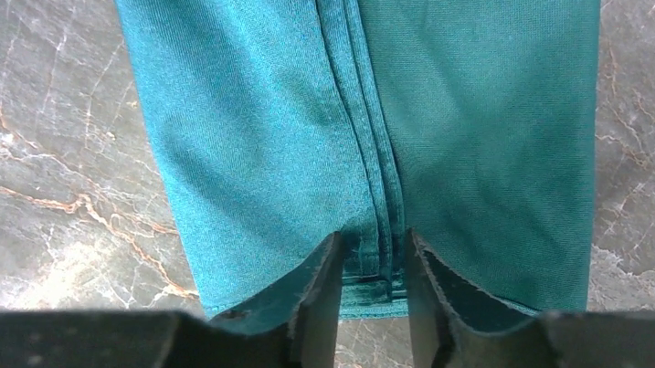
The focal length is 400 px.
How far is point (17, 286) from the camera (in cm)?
16.1
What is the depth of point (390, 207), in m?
0.145
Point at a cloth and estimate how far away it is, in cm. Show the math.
Pixel: (367, 104)
Edges: (152, 147), (593, 147)
Apparent span = 593 − 152 = 441 px
True span ≈ 15.8 cm
Depth = focal length × true span ÷ apparent span = 400 × 15.8 ÷ 441 = 14.3 cm
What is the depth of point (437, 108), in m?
0.140
